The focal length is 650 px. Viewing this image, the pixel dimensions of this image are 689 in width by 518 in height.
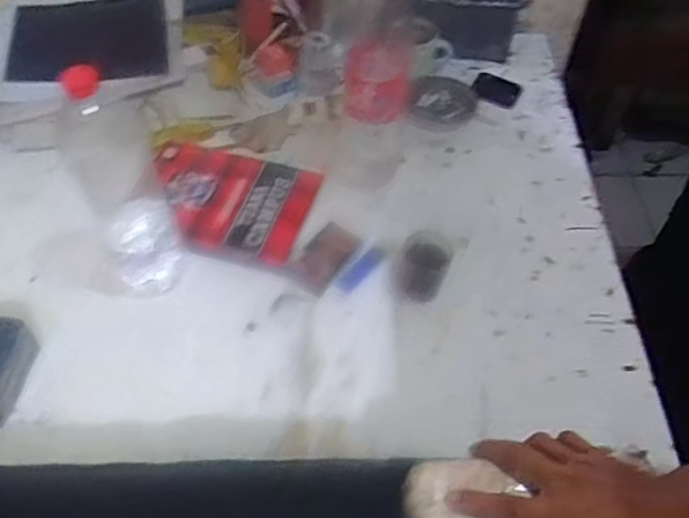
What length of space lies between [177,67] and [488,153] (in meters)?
0.495

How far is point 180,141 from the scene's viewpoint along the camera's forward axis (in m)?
0.981

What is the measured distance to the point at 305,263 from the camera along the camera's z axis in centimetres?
83.8

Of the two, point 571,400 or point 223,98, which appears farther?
point 223,98

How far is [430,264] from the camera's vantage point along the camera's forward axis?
0.844 metres

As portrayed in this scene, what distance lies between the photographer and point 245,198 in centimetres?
91.0

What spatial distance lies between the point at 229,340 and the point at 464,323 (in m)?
0.290

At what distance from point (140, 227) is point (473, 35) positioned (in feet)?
1.981

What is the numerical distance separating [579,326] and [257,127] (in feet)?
1.811

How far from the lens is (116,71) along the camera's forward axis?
1.143 meters

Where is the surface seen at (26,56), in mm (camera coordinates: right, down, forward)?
(-553, -352, 1127)

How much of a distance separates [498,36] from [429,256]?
0.430 meters

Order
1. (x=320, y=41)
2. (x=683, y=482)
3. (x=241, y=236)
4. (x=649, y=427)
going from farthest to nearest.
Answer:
(x=320, y=41)
(x=241, y=236)
(x=649, y=427)
(x=683, y=482)

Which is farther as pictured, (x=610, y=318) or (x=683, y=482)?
(x=610, y=318)

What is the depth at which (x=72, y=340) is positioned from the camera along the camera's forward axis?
0.795m

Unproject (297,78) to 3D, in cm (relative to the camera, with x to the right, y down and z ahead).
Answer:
(-7.7, -29.8, 106.9)

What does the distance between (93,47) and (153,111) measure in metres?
0.219

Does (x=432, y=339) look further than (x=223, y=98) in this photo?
No

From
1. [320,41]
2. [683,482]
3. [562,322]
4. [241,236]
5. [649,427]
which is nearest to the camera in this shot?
[683,482]

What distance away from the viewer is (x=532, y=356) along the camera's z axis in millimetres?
782

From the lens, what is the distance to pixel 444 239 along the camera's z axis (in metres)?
0.862

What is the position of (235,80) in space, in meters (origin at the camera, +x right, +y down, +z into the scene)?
(-0.179, -0.293, 1.065)

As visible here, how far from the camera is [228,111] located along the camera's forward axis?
1.036 m
